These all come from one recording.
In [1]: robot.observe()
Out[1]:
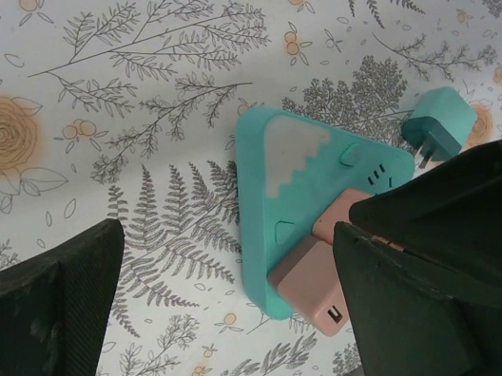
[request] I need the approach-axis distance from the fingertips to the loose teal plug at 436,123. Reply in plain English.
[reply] 5.1 in forward.
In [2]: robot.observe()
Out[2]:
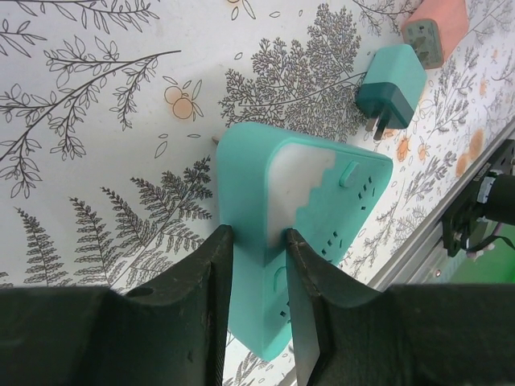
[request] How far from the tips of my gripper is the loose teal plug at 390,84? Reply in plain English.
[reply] Looks like 5.4 in.
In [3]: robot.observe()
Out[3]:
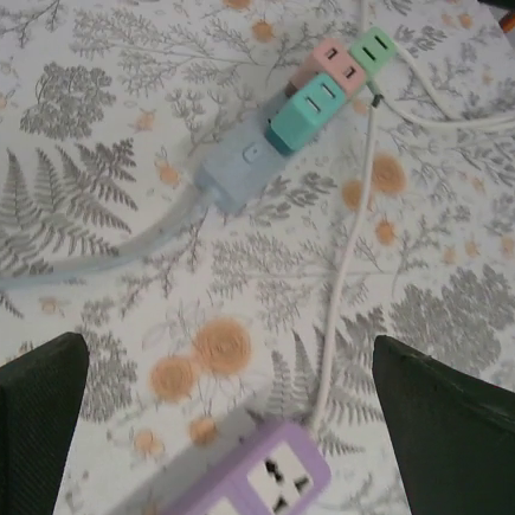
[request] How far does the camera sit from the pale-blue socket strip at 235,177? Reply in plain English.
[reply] 12.7 in from the camera.
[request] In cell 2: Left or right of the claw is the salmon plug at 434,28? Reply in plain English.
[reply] Right.
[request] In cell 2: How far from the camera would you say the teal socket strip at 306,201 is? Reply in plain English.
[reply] The teal socket strip at 306,201 sits about 5.9 in away.
